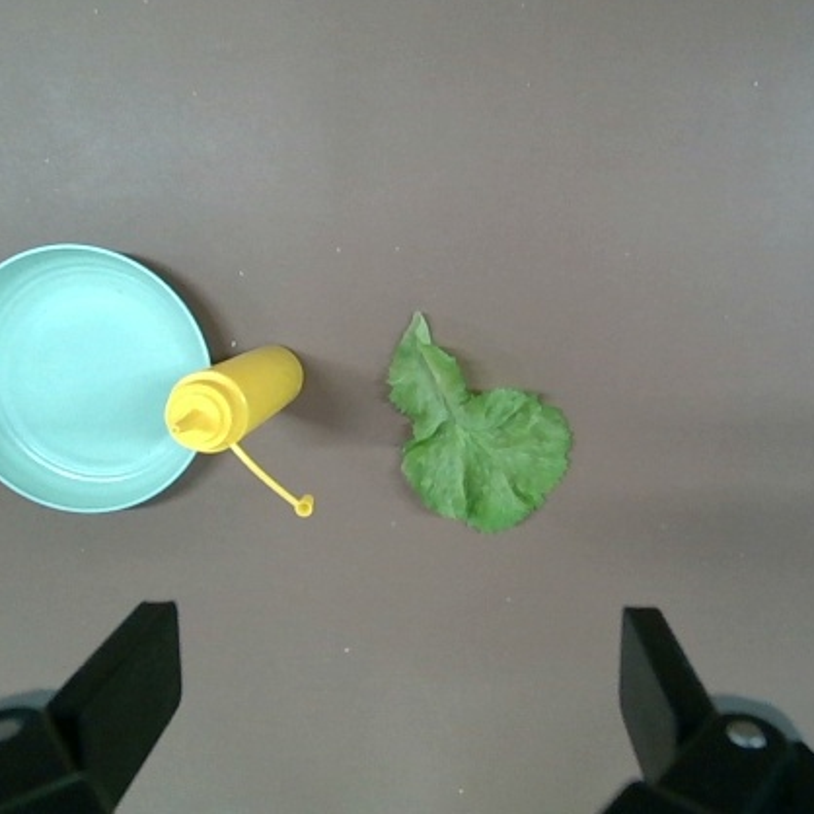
How far do I shift left or right to line up with the yellow bottle? Roughly is fine. Use a full sentence.
In the left-right direction, the yellow bottle is displaced from the claw by 12 centimeters left.
Is the leaf less than 60 centimeters from where the fingers end? (yes/no)
yes
How far must the jaws travel forward to reach the level of the yellow bottle? Roughly is fine. Use a full sentence.
The approach depth from the fingertips to the yellow bottle is about 25 centimeters.
